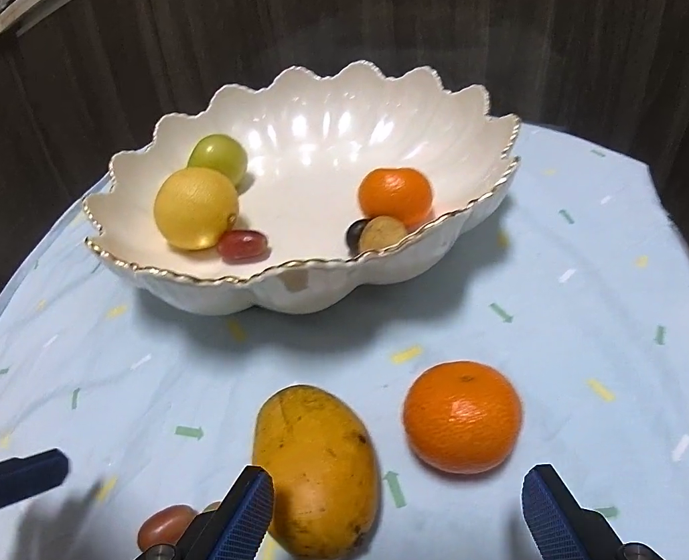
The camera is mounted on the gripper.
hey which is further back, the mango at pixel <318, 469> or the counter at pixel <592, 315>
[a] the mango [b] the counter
b
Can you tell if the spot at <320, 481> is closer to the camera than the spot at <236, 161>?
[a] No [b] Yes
b
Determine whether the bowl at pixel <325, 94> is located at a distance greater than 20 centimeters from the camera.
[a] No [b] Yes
b
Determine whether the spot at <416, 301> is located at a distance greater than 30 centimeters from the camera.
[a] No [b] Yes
a
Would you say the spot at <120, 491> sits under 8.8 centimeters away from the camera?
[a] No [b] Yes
a
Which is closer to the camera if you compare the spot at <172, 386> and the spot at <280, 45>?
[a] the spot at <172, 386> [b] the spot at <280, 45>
a
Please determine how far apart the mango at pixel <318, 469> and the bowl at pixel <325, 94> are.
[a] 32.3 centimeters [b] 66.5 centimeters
a
